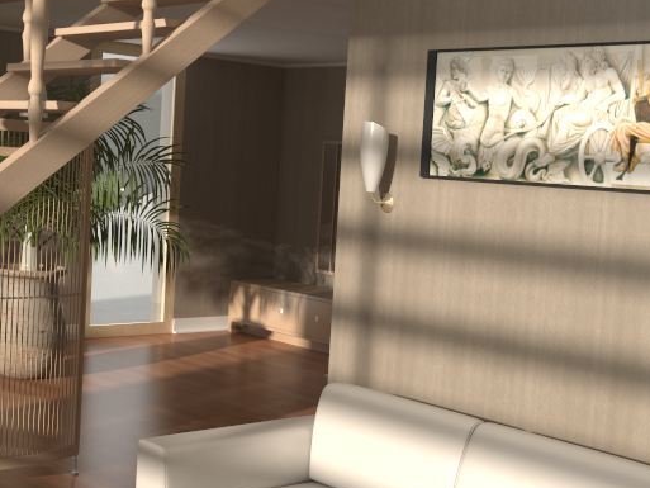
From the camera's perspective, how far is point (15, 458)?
5.06 metres

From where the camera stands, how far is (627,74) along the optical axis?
363cm

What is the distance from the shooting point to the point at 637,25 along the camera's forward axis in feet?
11.9

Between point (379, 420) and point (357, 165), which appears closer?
point (379, 420)

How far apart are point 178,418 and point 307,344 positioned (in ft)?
9.22

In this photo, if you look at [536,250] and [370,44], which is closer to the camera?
[536,250]

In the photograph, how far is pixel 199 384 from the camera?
7587mm

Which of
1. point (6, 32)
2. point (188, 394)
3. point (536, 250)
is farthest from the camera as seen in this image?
point (6, 32)

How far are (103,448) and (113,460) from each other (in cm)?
25

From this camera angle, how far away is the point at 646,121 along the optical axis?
3.57 meters

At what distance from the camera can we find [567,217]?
383cm

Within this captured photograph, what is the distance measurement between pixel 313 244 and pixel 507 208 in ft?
19.6

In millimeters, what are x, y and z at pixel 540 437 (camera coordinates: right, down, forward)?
(662, 595, 3436)

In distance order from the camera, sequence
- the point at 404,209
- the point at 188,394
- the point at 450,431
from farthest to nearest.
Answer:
the point at 188,394 → the point at 404,209 → the point at 450,431

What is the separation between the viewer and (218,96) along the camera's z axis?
9.78 metres

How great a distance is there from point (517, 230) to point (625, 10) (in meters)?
0.85

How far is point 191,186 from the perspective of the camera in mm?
9694

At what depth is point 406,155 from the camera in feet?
14.5

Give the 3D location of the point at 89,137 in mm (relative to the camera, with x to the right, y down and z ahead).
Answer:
(-815, -369, 3919)

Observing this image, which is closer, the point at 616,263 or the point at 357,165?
the point at 616,263

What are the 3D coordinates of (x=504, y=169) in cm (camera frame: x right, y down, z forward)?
(65, -27, 402)

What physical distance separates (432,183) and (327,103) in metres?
5.60

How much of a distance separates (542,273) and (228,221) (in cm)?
630
